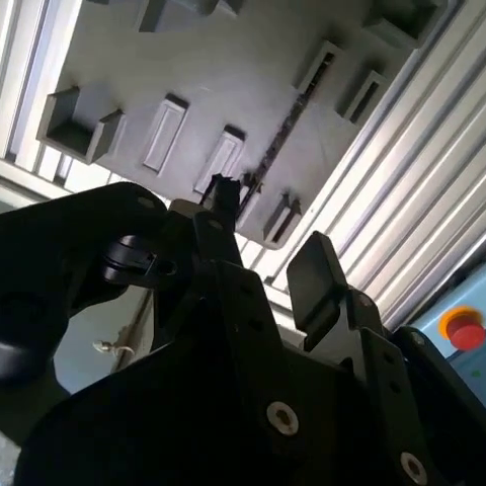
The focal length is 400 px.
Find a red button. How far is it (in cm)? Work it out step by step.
Location: (466, 333)
Opposite edges: (458, 317), (474, 349)
Span in pixels = sqrt((474 - 458)**2 + (349 - 317)**2) = 36 px
Actual span ~ 3.0 cm
Depth = focal length * actual span / span in pixels = 400 * 3.0 / 36 = 33.3 cm
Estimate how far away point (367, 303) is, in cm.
11.9
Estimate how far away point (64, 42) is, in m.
0.276
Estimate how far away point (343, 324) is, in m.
0.111
